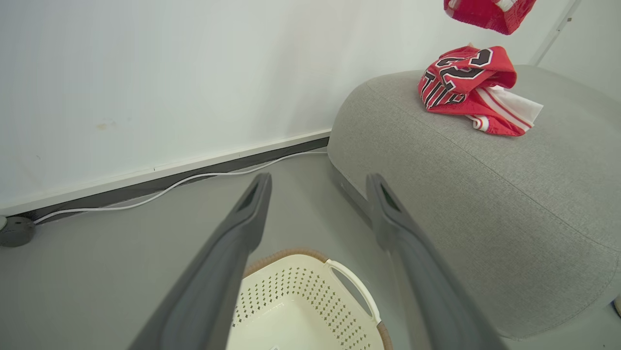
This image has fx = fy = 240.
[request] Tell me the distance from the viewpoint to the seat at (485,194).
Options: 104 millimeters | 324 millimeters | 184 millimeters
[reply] 324 millimeters
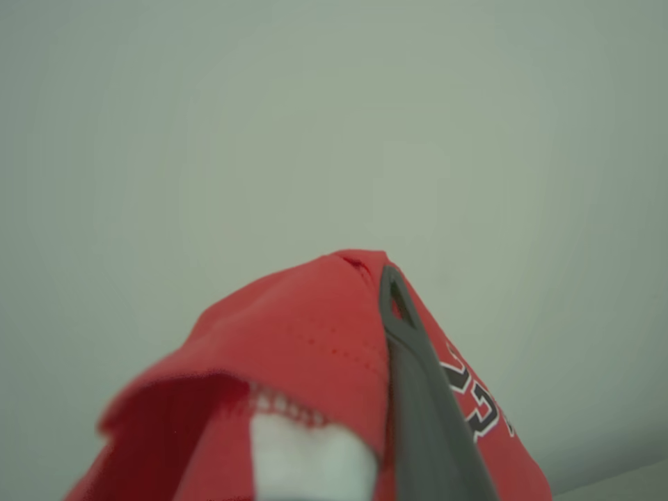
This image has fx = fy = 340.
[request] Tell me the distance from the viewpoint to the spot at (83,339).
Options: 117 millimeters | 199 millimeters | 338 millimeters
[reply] 338 millimeters
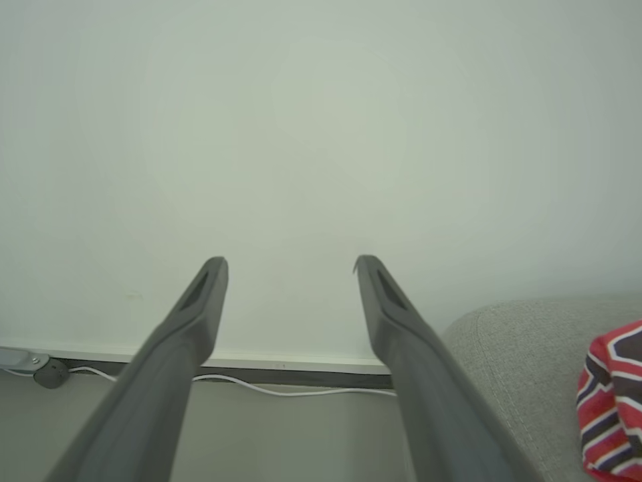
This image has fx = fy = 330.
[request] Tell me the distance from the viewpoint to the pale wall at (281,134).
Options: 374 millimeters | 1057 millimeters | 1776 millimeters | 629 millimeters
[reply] 374 millimeters
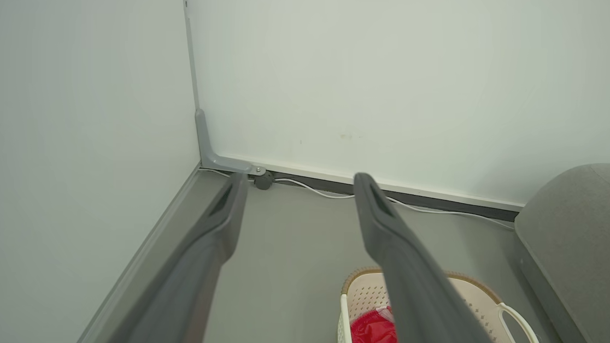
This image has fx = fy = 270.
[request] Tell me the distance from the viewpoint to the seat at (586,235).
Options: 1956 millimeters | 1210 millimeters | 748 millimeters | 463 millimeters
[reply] 463 millimeters
